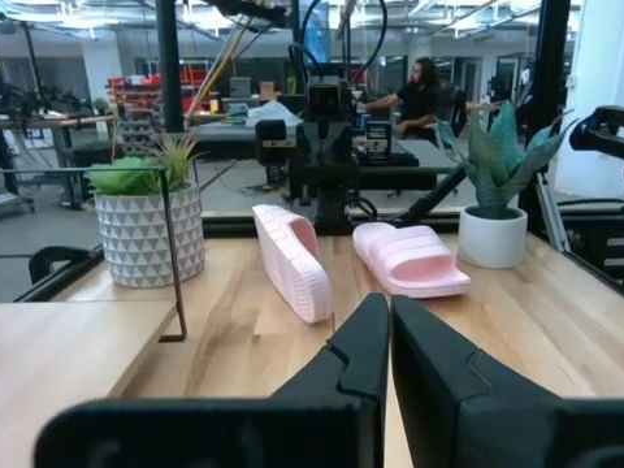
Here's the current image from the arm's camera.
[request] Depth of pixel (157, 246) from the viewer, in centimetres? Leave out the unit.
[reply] 54.2
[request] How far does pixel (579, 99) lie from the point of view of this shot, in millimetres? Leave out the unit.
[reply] 3076
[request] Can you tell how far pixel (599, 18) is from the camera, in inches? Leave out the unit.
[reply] 112.0
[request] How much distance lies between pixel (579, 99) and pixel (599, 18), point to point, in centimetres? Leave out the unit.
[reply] 55.9
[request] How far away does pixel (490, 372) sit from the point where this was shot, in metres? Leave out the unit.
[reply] 0.063
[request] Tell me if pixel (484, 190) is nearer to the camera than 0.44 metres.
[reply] No
